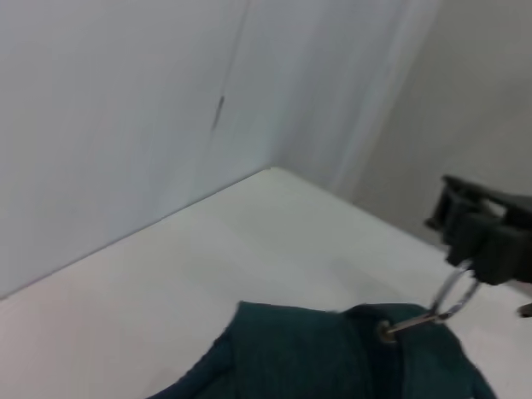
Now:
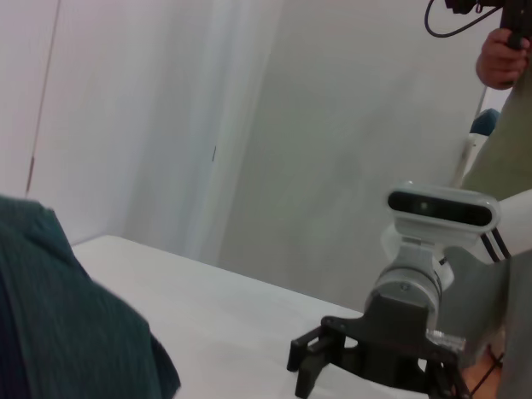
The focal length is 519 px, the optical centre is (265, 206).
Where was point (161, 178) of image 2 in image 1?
[331, 104]
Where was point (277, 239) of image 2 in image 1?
[430, 167]
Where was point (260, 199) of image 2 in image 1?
[419, 120]
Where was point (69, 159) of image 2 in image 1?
[254, 94]
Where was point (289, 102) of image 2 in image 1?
[481, 11]
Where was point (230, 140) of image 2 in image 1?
[404, 54]
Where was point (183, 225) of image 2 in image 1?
[338, 148]
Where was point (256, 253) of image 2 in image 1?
[403, 178]
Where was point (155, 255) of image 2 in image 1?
[320, 199]
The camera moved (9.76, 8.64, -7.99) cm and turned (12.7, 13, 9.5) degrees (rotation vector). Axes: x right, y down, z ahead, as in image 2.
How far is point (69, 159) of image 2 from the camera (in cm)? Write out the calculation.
Match in image 1: (254, 94)
Lens distortion: small
Without the rotation = (254, 94) rotated by (-12.7, -13, -9.5) degrees = (126, 222)
Disparity in y = 222 - 159 = 63 px
Pixels from centre = 222 - 206 = 16 px
Depth = (focal length * move down - pixels from centre * move ahead) / disparity = (519 * 8.64 - 16 * (-7.99)) / 63 = (4484.16 - (-127.84)) / 63 = 4612 / 63 = 73.2 cm
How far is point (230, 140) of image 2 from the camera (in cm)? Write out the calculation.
Match in image 1: (404, 54)
Lens distortion: small
Without the rotation = (404, 54) rotated by (-12.7, -13, -9.5) degrees = (264, 166)
Disparity in x = 264 - 230 = 34 px
Pixels from centre = 264 - 265 = -1 px
Depth = (focal length * move right - pixels from centre * move ahead) / disparity = (519 * 9.76 - (-1) * (-7.99)) / 34 = (5065.44 - 7.99) / 34 = 5057.45 / 34 = 148.7 cm
